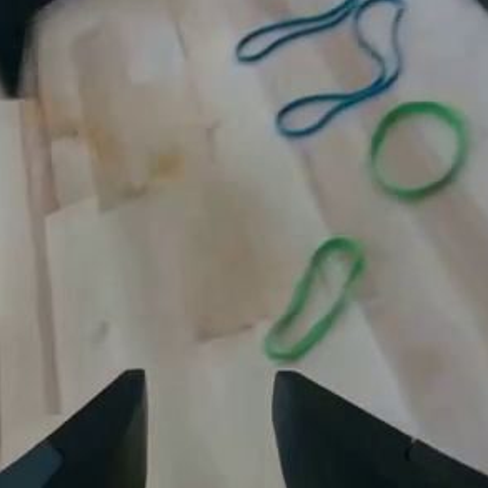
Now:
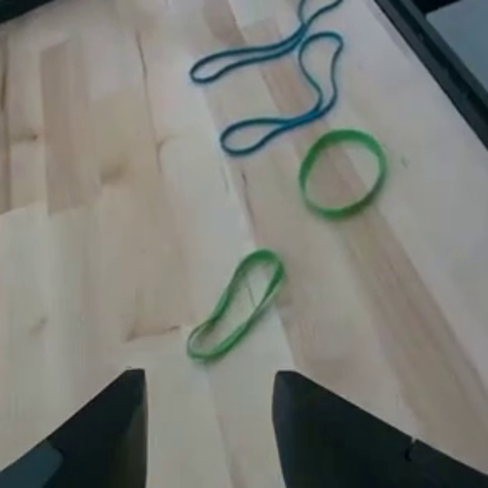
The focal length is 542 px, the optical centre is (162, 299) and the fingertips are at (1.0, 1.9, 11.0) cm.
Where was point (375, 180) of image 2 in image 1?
[455, 155]
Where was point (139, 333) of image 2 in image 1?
[210, 334]
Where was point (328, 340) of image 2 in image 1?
[417, 332]
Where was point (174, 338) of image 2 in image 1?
[248, 338]
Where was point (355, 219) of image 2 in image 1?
[436, 198]
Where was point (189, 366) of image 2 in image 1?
[269, 366]
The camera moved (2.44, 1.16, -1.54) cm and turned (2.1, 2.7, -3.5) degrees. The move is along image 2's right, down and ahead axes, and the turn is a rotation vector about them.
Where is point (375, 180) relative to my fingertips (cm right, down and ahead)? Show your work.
Same point in image 1: (455, 155)
Lens distortion: small
Without the rotation = (455, 155) rotated by (-2.1, -2.7, 3.5) degrees = (428, 196)
Disparity in x = 428 - 375 = 53 px
Pixels from centre = 428 - 162 = 266 px
Depth = (focal length × move right - pixels from centre × move ahead) / disparity = (542 × 2.44 - 266 × (-1.54)) / 53 = (1322.48 - (-409.64)) / 53 = 1732.12 / 53 = 32.7 cm
Right of the camera = (x - centre x) × depth / focal length = (375 - 162) × 32.7 / 542 = 12.9 cm
Down from the camera = (y - centre y) × depth / focal length = (180 - 299) × 32.7 / 542 = -7.2 cm
From the fingertips = (right, down, depth) - fingertips = (12.9, -7.2, 32.7) - (1.0, 1.9, 11.0) = (11.9, -9.1, 21.7) cm
Between the fingers? no
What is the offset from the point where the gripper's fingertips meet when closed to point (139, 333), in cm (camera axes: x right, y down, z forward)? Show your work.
Same point in image 1: (210, 334)
Lens distortion: small
Without the rotation = (210, 334) rotated by (-2.1, -2.7, 3.5) degrees = (182, 356)
Disparity in x = 182 - 139 = 43 px
Pixels from centre = 182 - 162 = 20 px
Depth = (focal length × move right - pixels from centre × move ahead) / disparity = (542 × 2.44 - 20 × (-1.54)) / 43 = (1322.48 - (-30.8)) / 43 = 1353.28 / 43 = 31.5 cm
Right of the camera = (x - centre x) × depth / focal length = (139 - 162) × 31.5 / 542 = -1.3 cm
Down from the camera = (y - centre y) × depth / focal length = (333 - 299) × 31.5 / 542 = 2.0 cm
From the fingertips = (right, down, depth) - fingertips = (-1.3, 2.0, 31.5) - (1.0, 1.9, 11.0) = (-2.3, 0.1, 20.5) cm
Between the fingers? no
